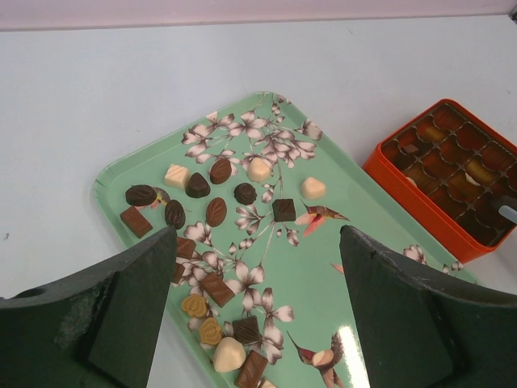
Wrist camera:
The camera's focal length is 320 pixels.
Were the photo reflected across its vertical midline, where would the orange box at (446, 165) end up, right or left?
left
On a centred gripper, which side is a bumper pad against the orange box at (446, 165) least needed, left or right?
left
